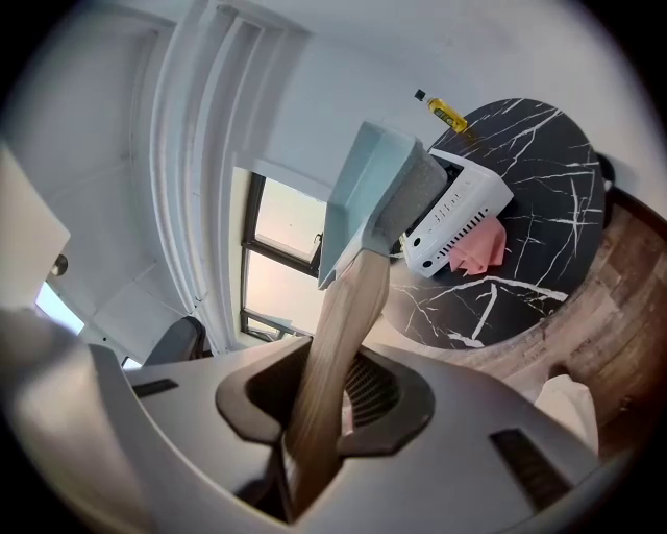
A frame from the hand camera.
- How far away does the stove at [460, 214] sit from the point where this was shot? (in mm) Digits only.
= 245
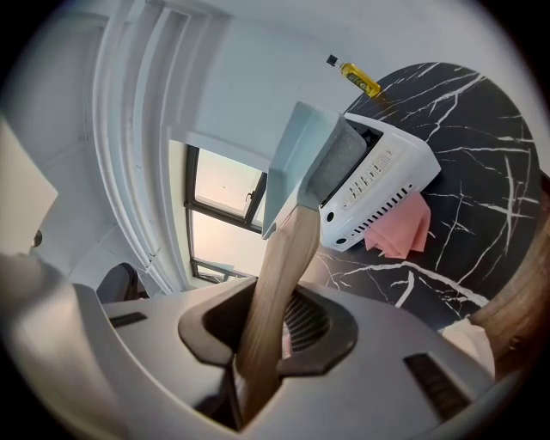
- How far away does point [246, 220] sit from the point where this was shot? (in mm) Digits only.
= 1774
